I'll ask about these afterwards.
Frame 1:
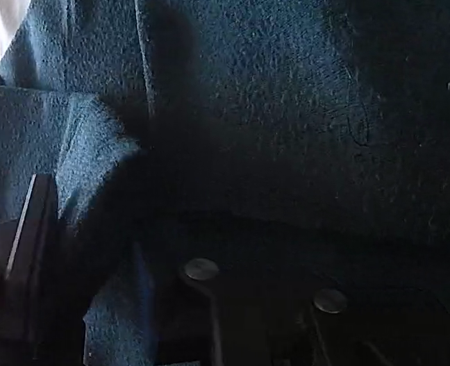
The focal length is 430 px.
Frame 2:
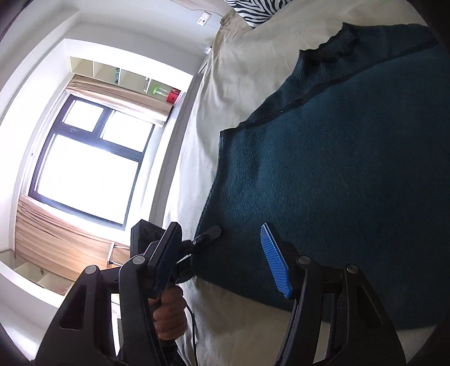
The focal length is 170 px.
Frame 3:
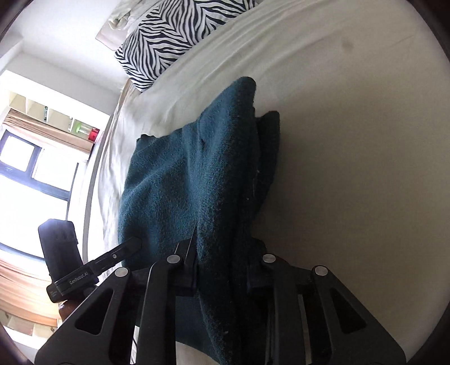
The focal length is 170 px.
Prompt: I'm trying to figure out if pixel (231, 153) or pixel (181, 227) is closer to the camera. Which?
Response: pixel (231, 153)

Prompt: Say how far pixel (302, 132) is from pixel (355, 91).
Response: ~7.1cm

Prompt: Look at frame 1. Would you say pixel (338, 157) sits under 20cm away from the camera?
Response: yes

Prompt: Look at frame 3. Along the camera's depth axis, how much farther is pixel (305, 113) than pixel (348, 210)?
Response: ~4.2cm

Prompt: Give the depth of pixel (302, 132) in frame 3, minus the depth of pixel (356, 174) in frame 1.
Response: 3.3cm

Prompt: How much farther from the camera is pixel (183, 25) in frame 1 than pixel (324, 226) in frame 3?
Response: 3.4cm

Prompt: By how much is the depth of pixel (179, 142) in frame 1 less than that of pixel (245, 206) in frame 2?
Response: 9.0cm

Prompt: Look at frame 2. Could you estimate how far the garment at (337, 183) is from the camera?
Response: ~13.2cm

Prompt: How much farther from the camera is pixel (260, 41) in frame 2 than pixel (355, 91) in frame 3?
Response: 27.0cm

